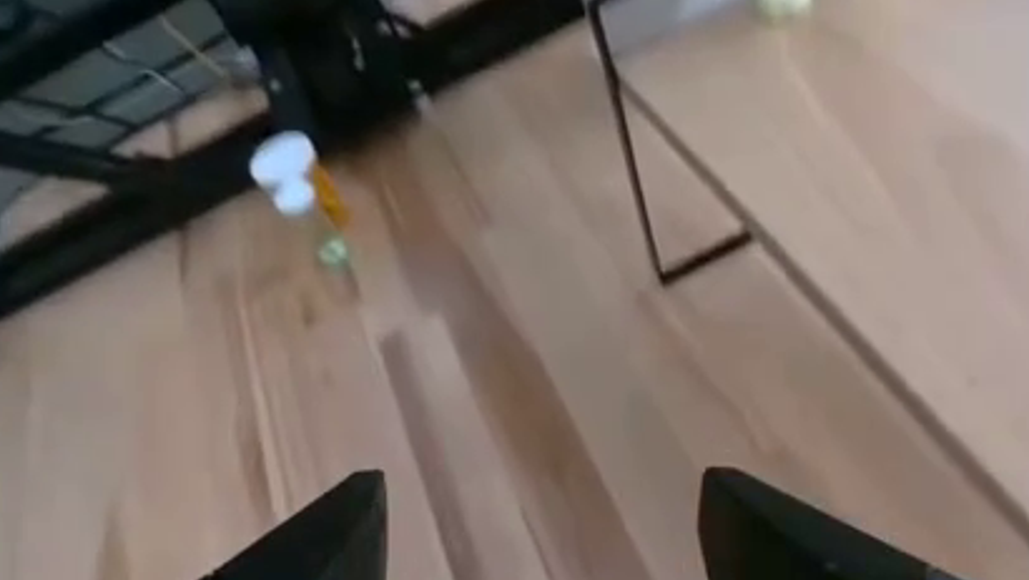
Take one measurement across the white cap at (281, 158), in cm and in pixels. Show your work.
Actual size ≈ 4.7 cm
Endpoints: (249, 170), (313, 147)
Apparent size = √((313 − 249)² + (170 − 147)²) = 68 px
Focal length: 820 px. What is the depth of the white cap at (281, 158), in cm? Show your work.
Distance from the camera = focal length × actual size ÷ apparent size = 820 × 4.7 ÷ 68 = 56.7 cm
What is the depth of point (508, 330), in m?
0.487
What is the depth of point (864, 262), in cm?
25.4
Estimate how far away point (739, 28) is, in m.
0.341
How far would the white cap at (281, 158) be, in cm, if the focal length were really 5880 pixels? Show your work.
Distance from the camera = focal length × actual size ÷ apparent size = 5880 × 4.7 ÷ 68 = 406.4 cm
